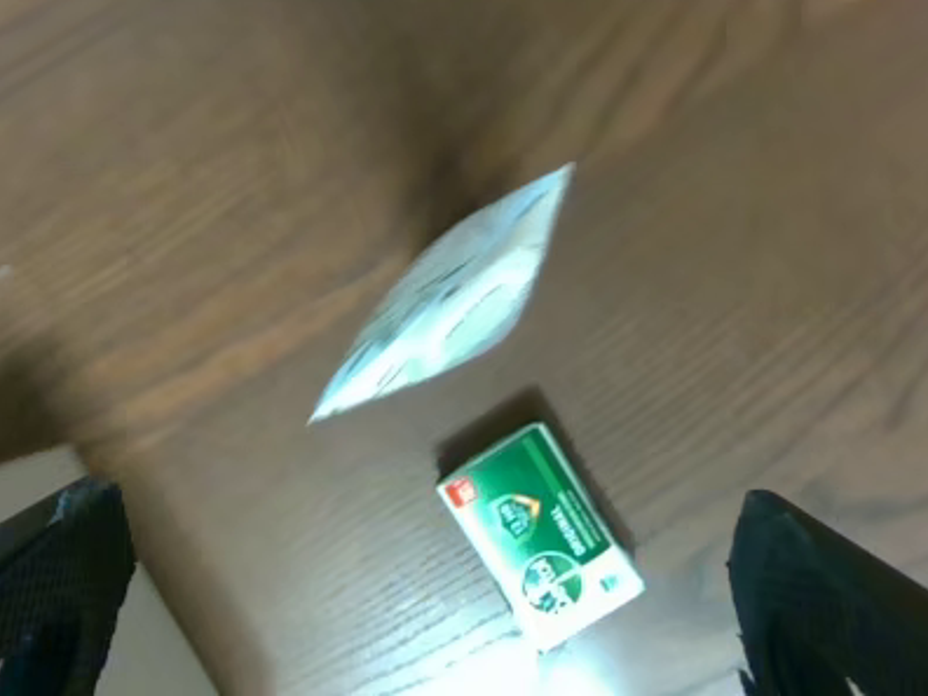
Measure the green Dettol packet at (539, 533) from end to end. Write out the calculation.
True size: about 8.5 cm
Opposite edges: (489, 451), (592, 619)
Size in pixels = sqrt((592 - 489)^2 + (619 - 451)^2) = 197 px
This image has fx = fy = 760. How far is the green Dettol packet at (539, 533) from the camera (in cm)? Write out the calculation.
Distance from the camera = focal length * true size / size in pixels = 760 * 8.5 / 197 = 32.8 cm
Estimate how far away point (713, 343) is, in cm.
35.8
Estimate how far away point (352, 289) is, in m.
0.374
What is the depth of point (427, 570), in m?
0.364
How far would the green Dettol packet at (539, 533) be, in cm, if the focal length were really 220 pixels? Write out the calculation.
Distance from the camera = focal length * true size / size in pixels = 220 * 8.5 / 197 = 9.5 cm
